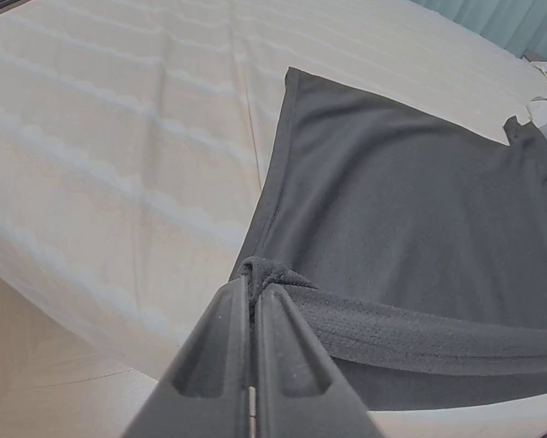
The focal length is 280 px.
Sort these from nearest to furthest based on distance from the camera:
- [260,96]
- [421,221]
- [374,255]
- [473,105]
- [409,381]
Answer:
[409,381], [374,255], [421,221], [260,96], [473,105]

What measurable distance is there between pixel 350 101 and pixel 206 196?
0.705ft

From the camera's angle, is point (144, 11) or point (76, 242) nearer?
point (76, 242)

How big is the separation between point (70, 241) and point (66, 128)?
0.349ft

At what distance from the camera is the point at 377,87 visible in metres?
0.365

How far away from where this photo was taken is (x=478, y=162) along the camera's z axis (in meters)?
0.328

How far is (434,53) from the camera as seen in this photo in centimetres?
53.7

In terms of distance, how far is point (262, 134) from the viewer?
258 mm

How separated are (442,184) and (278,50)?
27.8cm

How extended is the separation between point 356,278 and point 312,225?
50 millimetres

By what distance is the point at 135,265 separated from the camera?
177 millimetres

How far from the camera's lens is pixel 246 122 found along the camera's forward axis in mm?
262

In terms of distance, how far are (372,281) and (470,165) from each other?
9.32 inches

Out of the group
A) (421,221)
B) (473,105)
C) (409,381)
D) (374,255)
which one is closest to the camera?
(409,381)

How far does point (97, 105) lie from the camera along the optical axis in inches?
8.72

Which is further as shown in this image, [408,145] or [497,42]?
[497,42]

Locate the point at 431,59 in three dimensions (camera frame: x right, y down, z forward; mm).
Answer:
(357, -327, 506)

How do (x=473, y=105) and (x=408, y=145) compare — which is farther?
(x=473, y=105)

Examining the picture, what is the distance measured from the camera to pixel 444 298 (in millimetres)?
212

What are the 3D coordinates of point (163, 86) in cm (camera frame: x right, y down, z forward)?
(-11.5, -13.5, 25.8)

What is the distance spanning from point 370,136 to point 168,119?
211 mm

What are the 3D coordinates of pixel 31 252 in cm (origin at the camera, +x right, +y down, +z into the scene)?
(-17.5, 3.5, 17.0)

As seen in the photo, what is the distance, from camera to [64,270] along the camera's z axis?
0.170 m
